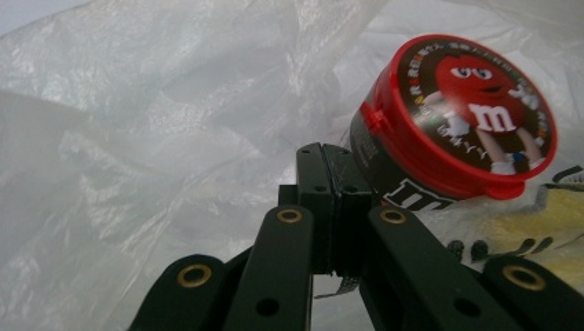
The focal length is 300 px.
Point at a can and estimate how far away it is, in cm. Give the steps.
Position in the image: (453, 138)
Opposite edges: (377, 80), (522, 189)
Span in pixels = √((522 − 377)² + (189 − 80)²) = 181 px
True span ≈ 6.0 cm
Depth = focal length × true span ÷ span in pixels = 300 × 6.0 ÷ 181 = 9.9 cm
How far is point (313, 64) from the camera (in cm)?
21.1
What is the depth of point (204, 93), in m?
0.190
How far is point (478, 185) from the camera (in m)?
0.094
